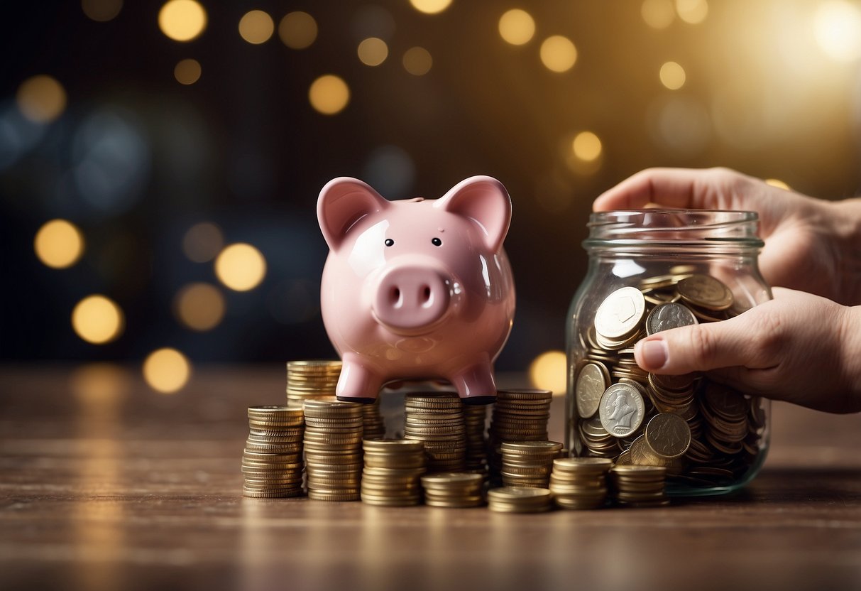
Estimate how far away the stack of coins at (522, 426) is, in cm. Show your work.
Edge pixels: (507, 389), (497, 483)
Physical size ≈ 4.0 cm
Apparent size = √((507 - 497)² + (483 - 389)²) = 95 px
Focal length ≈ 1320 px
Distance from the camera = focal length · physical size / apparent size = 1320 · 4.0 / 95 = 55.6 cm
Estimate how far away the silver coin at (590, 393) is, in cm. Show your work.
Edge pixels: (602, 363), (578, 414)
Physical size ≈ 2.4 cm
Apparent size = √((602 - 578)² + (414 - 363)²) = 56 px
Distance from the camera = focal length · physical size / apparent size = 1320 · 2.4 / 56 = 56.6 cm
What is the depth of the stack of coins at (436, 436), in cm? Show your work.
Edge pixels: (435, 392), (435, 473)
Physical size ≈ 3.4 cm
Apparent size = 473 - 392 = 81 px
Distance from the camera = focal length · physical size / apparent size = 1320 · 3.4 / 81 = 55.4 cm
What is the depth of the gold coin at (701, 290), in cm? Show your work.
Edge pixels: (676, 285), (733, 298)
Physical size ≈ 2.5 cm
Apparent size = √((733 - 676)² + (298 - 285)²) = 58 px
Distance from the camera = focal length · physical size / apparent size = 1320 · 2.5 / 58 = 56.9 cm
